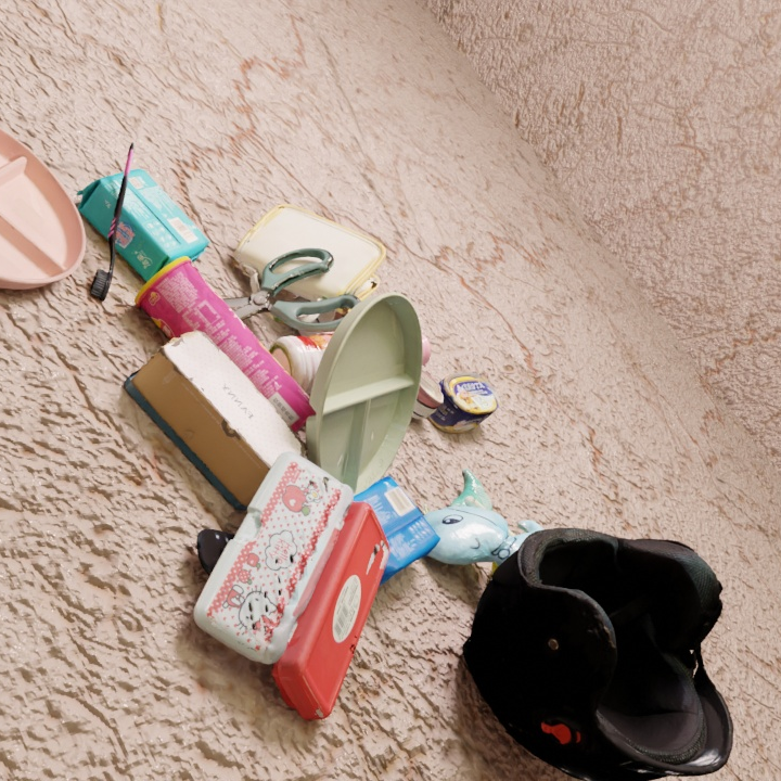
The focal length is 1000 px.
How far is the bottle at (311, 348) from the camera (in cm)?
114.0
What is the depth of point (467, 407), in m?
1.371
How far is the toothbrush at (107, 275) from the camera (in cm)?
101.0
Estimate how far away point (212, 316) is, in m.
0.979
